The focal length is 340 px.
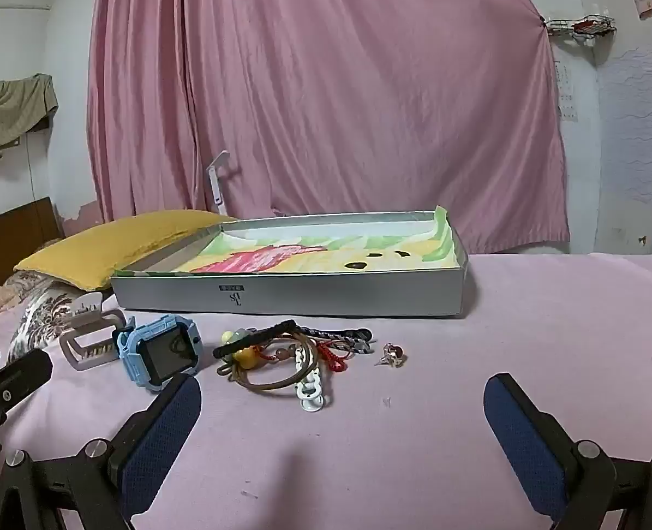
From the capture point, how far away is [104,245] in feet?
2.06

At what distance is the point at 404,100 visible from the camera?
46.91 inches

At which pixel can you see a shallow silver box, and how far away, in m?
(293,297), 0.256 m

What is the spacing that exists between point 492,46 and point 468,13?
16.9 cm

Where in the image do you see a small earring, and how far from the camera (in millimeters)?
(393, 354), 200 millimeters

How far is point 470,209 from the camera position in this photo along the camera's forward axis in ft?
4.23

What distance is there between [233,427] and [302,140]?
4.532 ft

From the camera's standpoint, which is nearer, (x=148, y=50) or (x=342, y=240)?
(x=342, y=240)

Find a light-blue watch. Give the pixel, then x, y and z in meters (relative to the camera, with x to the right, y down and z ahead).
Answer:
(159, 352), at (-0.105, 0.054, 0.187)

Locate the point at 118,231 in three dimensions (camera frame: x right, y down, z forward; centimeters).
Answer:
(-51.1, -8.8, 70.9)

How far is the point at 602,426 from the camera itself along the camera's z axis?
0.372ft

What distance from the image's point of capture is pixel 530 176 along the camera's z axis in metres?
1.16

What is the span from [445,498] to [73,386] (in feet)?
0.86

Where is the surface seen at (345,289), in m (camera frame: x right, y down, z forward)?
(0.014, 0.018, 0.243)

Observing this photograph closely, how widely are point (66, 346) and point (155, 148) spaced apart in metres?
1.66

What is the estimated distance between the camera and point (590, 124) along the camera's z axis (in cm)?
101.6

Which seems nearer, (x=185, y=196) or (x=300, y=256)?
(x=300, y=256)

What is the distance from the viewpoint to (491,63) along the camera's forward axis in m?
1.04

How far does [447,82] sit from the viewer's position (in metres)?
1.12
